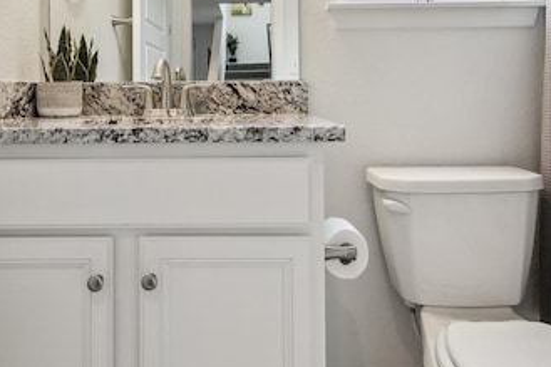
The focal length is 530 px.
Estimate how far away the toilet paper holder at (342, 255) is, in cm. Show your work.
Edge pixels: (324, 254), (357, 253)
Actual size: about 7.2 cm
Size in the image = sqrt((357 - 324)^2 + (254 - 253)^2) = 33 px
Depth = focal length * actual size / size in the image = 530 * 7.2 / 33 = 115.6 cm
